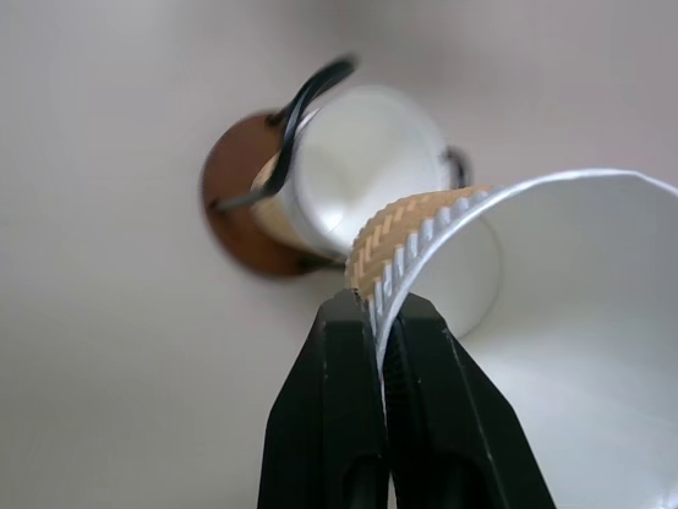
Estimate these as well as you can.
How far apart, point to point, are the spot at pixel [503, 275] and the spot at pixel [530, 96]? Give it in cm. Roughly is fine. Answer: Approximately 29 centimetres.
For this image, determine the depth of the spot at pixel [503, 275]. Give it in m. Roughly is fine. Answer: Depth: 0.14 metres.
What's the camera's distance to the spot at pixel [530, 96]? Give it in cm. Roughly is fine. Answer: It's 38 centimetres away.
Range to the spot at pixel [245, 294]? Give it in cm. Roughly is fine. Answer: Maybe 29 centimetres.
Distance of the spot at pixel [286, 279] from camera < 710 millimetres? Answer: Yes
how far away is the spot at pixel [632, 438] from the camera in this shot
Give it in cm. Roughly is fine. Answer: 10 centimetres or so.
